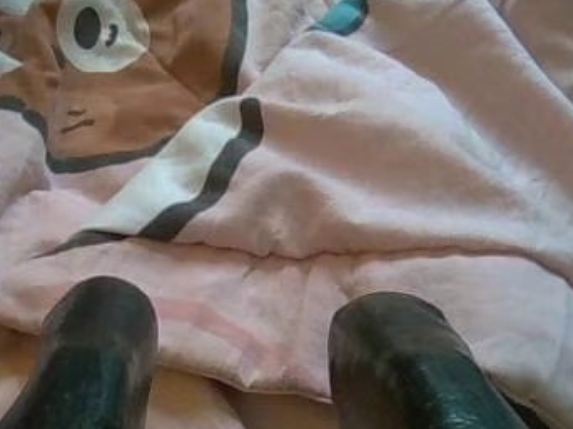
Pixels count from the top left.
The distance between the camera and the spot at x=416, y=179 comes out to 10 inches.
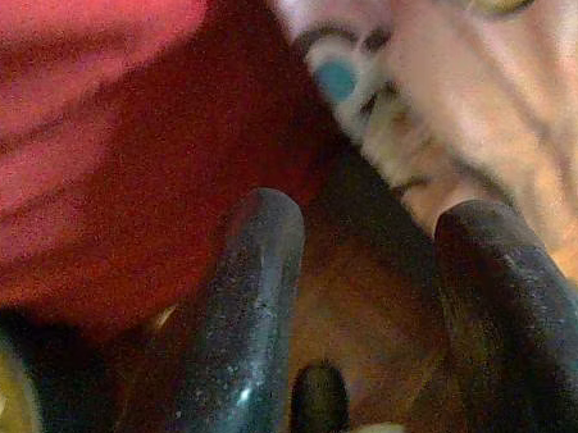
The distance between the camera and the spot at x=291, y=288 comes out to 3 inches.
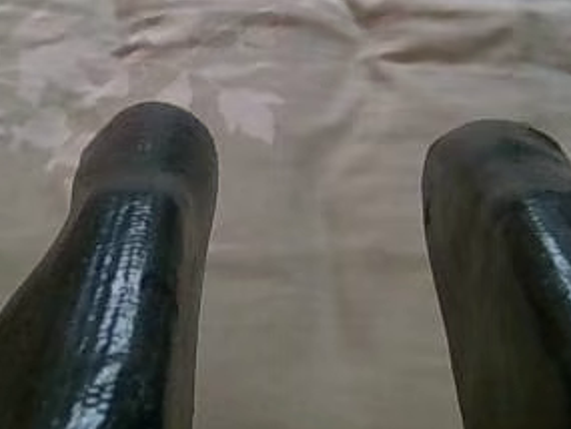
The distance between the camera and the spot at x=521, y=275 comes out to 3 inches.
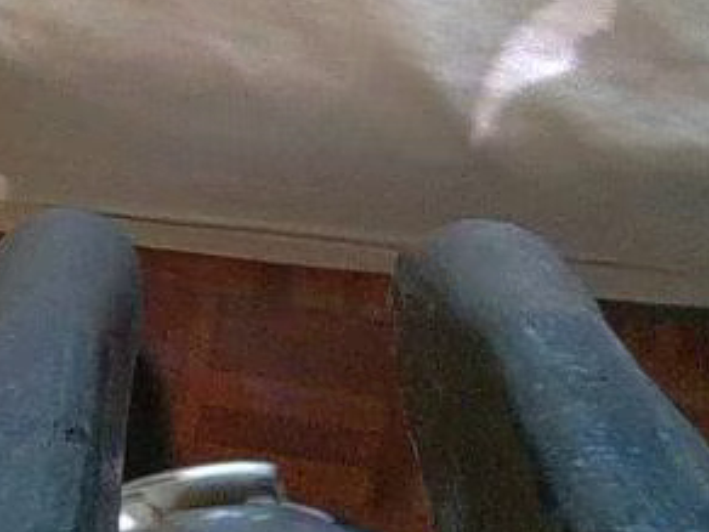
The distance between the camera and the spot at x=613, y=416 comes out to 3 inches.
